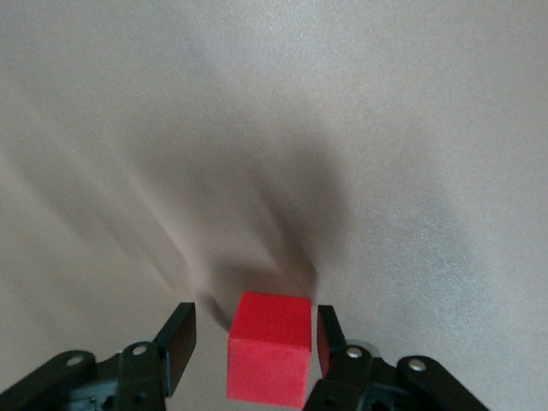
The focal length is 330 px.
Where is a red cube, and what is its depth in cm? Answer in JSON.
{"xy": [270, 358], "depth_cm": 12.9}
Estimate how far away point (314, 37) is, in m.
0.12
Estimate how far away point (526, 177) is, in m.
0.13
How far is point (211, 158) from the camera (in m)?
0.14
